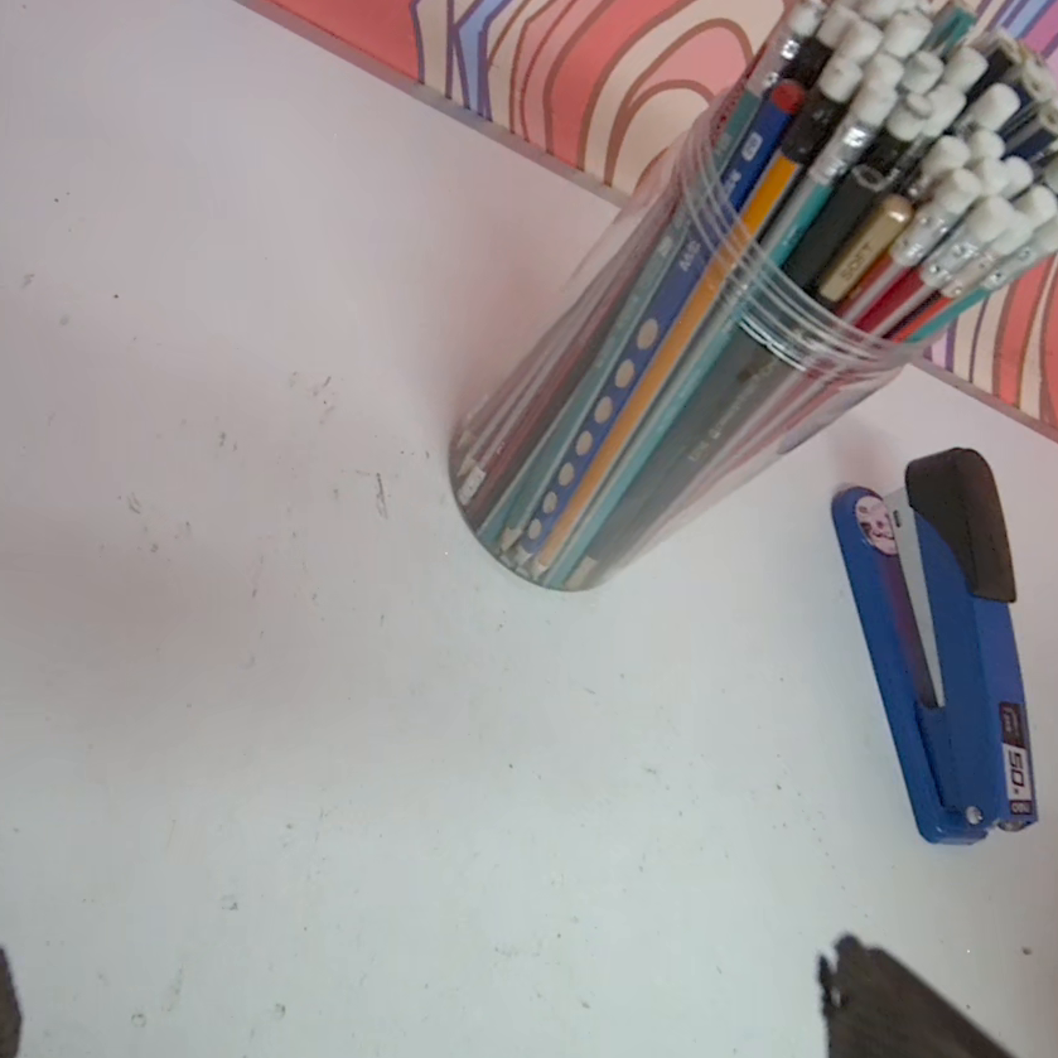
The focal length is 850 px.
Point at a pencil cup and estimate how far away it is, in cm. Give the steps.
Location: (699, 366)
Edges: (577, 273), (730, 490)
Size in pixels = √((730 − 577)² + (490 − 273)²) = 266 px
Actual size ≈ 7.6 cm
Depth = focal length × actual size ÷ size in pixels = 850 × 7.6 ÷ 266 = 24.3 cm
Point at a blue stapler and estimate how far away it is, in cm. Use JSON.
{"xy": [926, 550], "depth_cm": 35.9}
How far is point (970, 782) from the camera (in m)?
0.328
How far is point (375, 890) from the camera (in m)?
0.246
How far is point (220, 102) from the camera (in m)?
0.354
